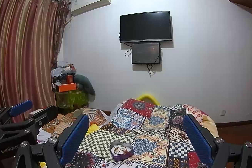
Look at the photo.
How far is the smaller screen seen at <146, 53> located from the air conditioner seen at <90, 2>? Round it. 5 ft
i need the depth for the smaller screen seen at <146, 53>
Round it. 5 ft
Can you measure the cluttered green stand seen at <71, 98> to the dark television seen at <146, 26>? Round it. 5 ft
